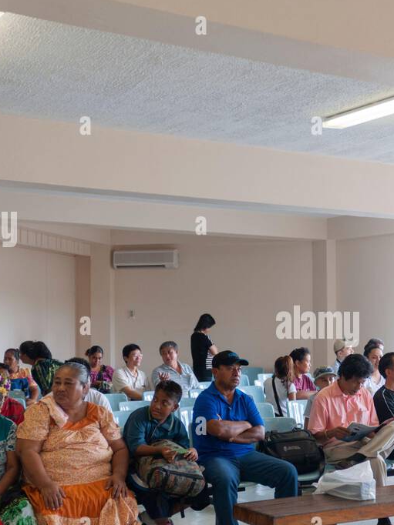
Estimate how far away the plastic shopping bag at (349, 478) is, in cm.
483.6
